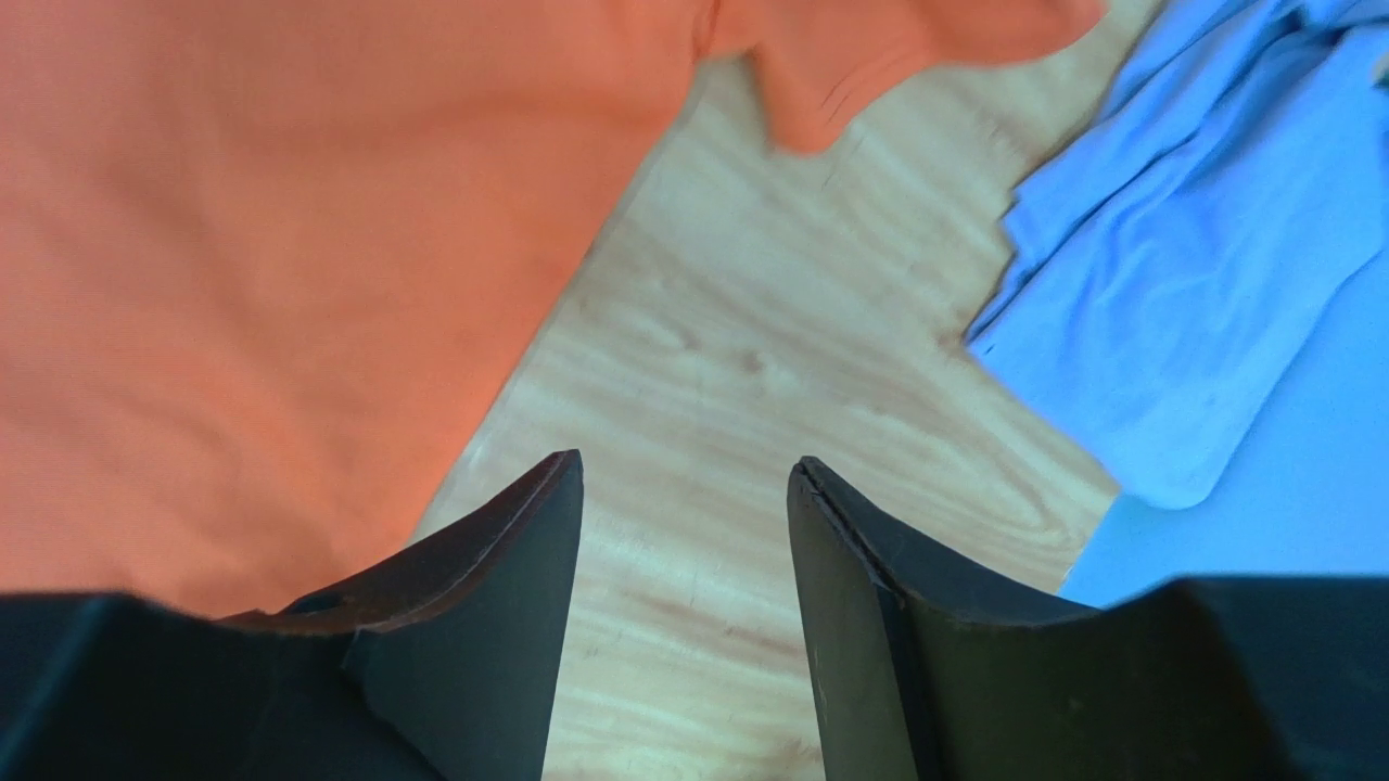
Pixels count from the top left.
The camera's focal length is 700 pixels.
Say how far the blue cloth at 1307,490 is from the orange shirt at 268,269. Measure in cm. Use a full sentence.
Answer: From the blue cloth at 1307,490 to the orange shirt at 268,269 it is 52.8cm.
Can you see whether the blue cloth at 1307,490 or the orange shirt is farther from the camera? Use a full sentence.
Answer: From the camera's viewpoint, the farther of the blue cloth at 1307,490 and the orange shirt is the blue cloth.
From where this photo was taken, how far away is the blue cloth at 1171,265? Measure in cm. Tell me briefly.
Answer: The depth at the blue cloth at 1171,265 is 31.7cm.
